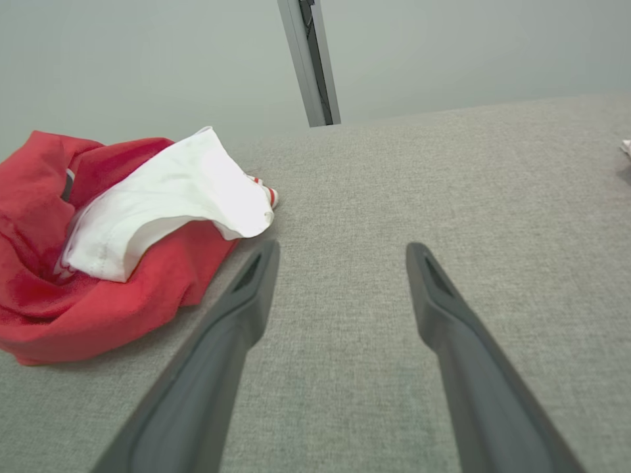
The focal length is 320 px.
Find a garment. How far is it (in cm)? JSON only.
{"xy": [92, 229], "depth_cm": 16.8}
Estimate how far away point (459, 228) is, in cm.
20.1
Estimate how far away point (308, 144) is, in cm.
35.4
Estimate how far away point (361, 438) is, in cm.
12.6
